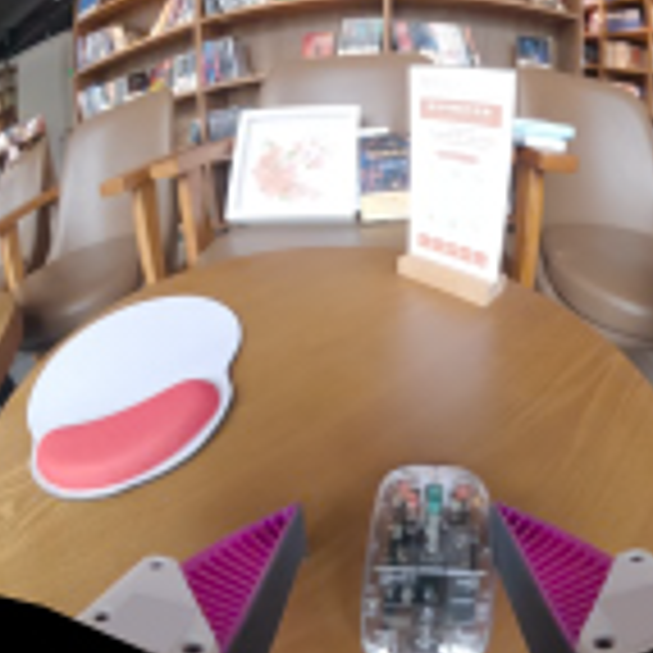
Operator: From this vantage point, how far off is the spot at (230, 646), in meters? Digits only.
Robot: 0.067
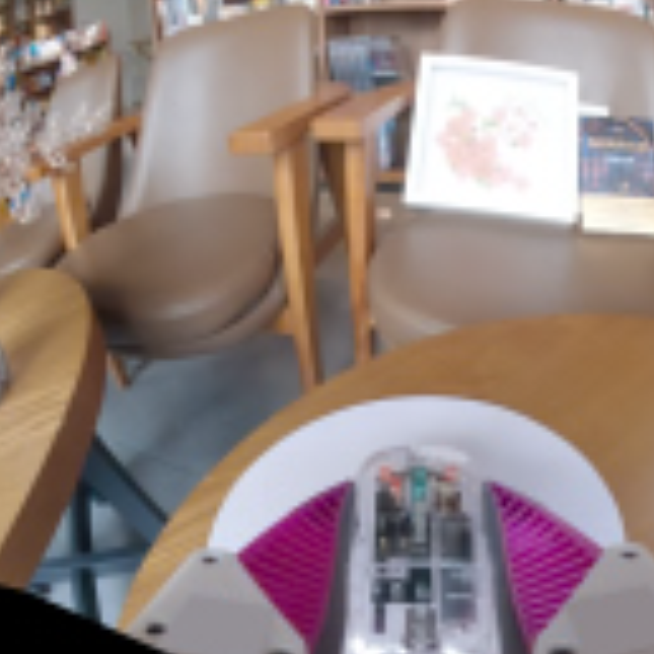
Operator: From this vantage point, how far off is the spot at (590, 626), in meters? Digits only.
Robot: 0.061
